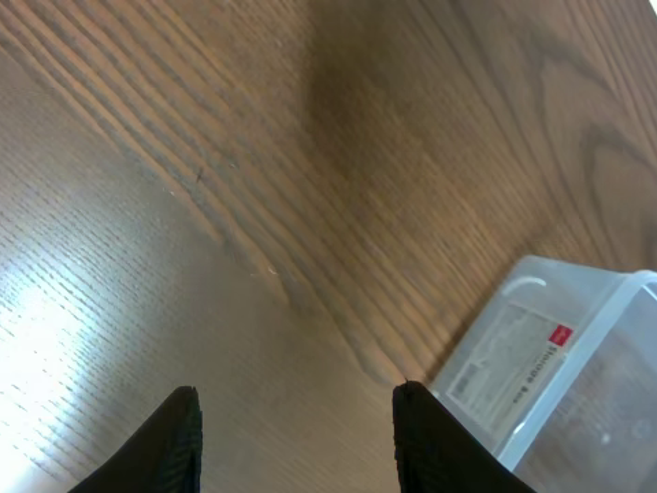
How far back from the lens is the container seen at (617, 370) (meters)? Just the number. 0.402
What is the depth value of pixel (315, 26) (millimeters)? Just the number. 272
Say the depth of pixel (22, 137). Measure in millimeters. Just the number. 236
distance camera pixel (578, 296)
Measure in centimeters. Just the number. 29.1
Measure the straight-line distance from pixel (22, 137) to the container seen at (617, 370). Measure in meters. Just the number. 0.489
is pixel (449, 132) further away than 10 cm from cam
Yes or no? yes
